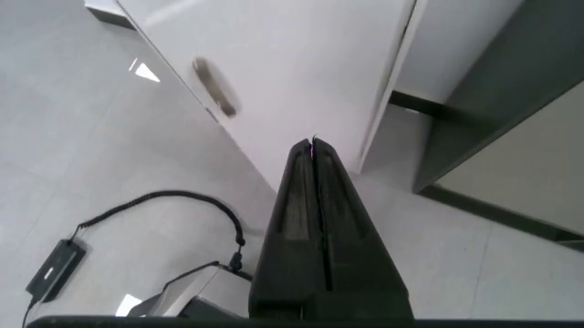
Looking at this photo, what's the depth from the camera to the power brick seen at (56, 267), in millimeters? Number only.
1037

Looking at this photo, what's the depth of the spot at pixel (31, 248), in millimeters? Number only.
1106

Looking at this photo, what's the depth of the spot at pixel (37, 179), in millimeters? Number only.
1176

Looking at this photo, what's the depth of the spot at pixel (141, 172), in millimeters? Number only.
1131

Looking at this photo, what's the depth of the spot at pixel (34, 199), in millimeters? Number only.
1156

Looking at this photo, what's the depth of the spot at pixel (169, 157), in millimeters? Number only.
1135

